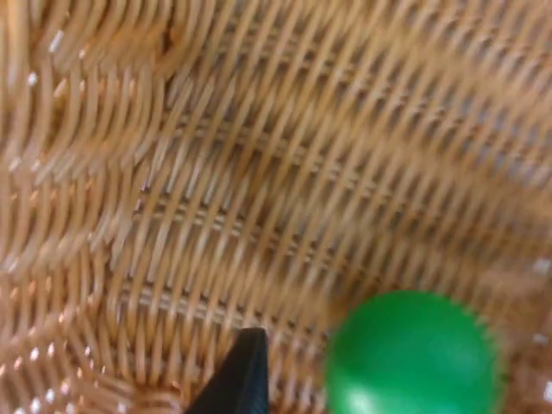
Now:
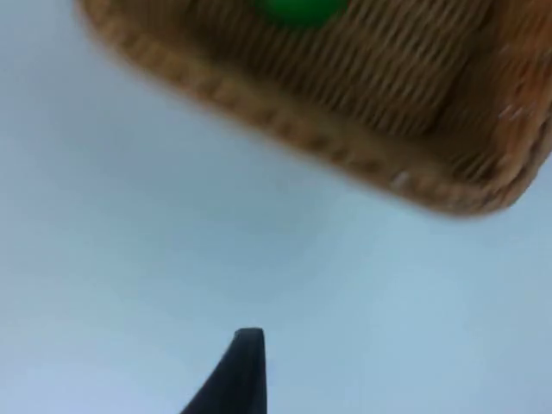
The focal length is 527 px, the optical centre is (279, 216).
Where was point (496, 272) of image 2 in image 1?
out of view
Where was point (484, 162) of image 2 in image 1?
out of view
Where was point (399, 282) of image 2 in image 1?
out of view
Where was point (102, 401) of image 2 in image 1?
out of view
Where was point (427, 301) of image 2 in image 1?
out of view
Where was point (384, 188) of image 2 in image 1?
out of view
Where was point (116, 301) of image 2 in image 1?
out of view
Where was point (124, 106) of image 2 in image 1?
out of view
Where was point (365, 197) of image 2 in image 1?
out of view
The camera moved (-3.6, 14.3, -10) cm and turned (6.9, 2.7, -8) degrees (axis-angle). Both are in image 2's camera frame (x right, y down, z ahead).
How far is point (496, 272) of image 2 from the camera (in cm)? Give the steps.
In image 1: out of view, so can't triangulate
Depth by eye ≈ 28.9 cm
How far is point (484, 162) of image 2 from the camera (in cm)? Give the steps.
In image 1: out of view, so can't triangulate
Depth by eye ≈ 21.9 cm
